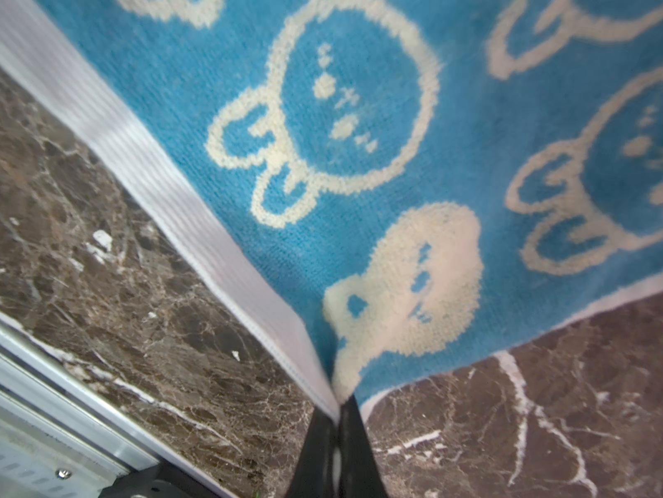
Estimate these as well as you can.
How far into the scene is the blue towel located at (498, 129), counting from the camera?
About 87 millimeters
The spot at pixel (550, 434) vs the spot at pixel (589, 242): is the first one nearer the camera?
No
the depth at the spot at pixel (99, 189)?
About 104 millimeters
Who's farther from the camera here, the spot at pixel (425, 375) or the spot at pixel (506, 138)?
The spot at pixel (425, 375)
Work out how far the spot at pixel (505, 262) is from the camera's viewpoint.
About 108 millimeters
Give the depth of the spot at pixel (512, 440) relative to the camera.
About 174 millimeters
